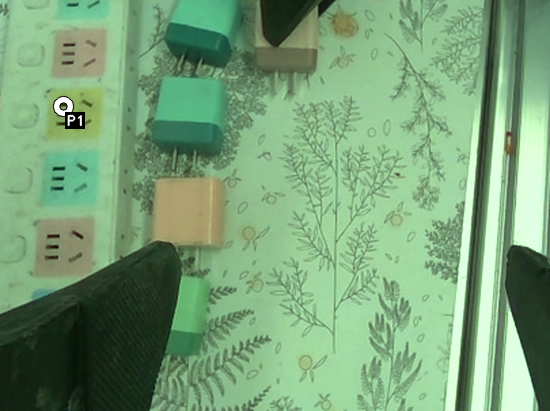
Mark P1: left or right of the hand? Left!
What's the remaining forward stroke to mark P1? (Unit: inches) Looks like 6.7 inches.
